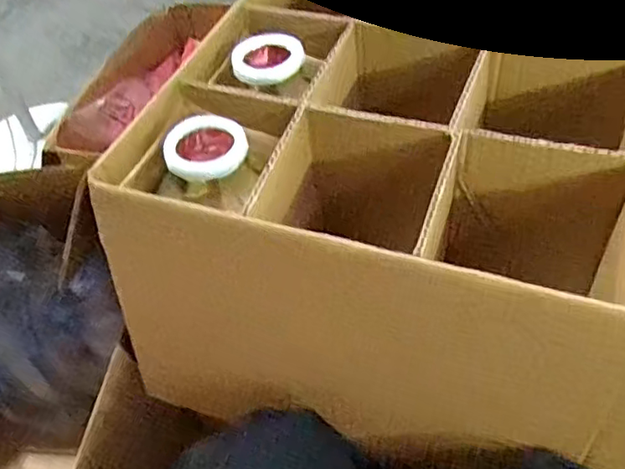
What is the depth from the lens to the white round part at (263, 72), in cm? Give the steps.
Edge pixels: (230, 59), (305, 59)
Real size parallel to the image plane ~ 6.2 cm
Size in pixels = 305 - 230 = 75 px
Focal length ~ 610 px
Distance = focal length * real size / size in pixels = 610 * 6.2 / 75 = 50.4 cm
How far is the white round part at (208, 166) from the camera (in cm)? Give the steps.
Edge pixels: (162, 147), (249, 147)
Real size parallel to the image plane ~ 6.2 cm
Size in pixels = 249 - 162 = 87 px
Distance = focal length * real size / size in pixels = 610 * 6.2 / 87 = 43.5 cm
